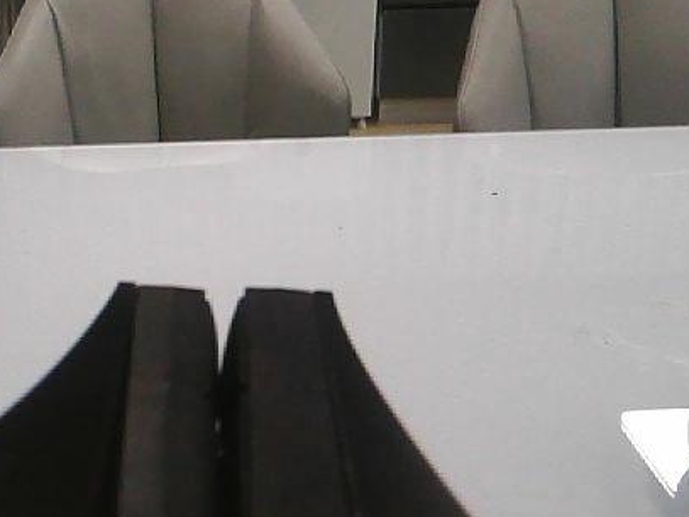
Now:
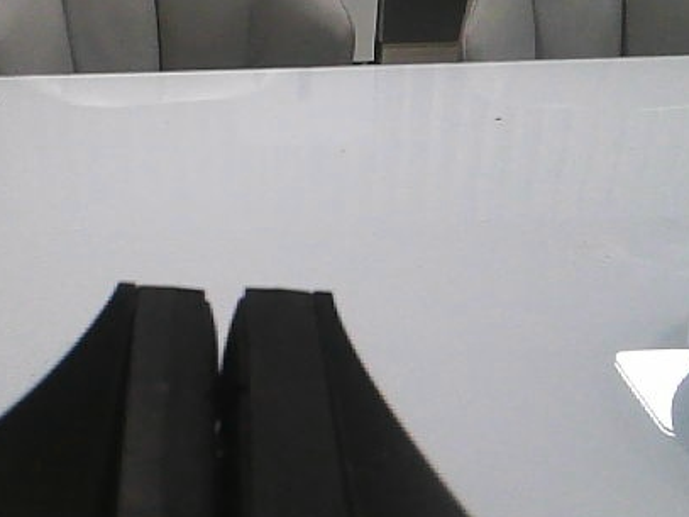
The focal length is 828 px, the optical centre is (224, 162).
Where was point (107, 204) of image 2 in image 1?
[107, 284]
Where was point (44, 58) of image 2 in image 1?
[45, 126]
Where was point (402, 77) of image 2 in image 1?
[399, 146]
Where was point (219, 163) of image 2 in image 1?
[218, 240]
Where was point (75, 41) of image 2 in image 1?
[75, 109]
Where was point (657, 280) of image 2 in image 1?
[656, 368]
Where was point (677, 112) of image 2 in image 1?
[672, 186]
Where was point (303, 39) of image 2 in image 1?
[301, 105]
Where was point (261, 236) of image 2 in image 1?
hidden
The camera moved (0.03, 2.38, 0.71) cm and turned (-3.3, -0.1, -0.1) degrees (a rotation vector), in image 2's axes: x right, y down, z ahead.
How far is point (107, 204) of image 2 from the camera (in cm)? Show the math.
In image 1: (107, 284)
Lens distortion: small
Corrected for the turn = (107, 284) rotated by (3.3, 0.1, 0.1) degrees = (109, 235)
Parallax in y = 235 - 204 = 31 px
Pixels from centre = 235 - 162 = 73 px
Depth = (focal length * move down - pixels from centre * move ahead) / parallax = (828 * 2.38 - 73 * 0.71) / 31 = (1970.64 - 51.83) / 31 = 1918.81 / 31 = 61.9 cm
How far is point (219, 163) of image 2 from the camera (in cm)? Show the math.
In image 1: (218, 240)
Lens distortion: small
Corrected for the turn = (218, 240) rotated by (3.3, 0.1, 0.1) degrees = (219, 192)
Parallax in y = 192 - 163 = 29 px
Pixels from centre = 192 - 162 = 30 px
Depth = (focal length * move down - pixels from centre * move ahead) / parallax = (828 * 2.38 - 30 * 0.71) / 29 = (1970.64 - 21.3) / 29 = 1949.34 / 29 = 67.2 cm
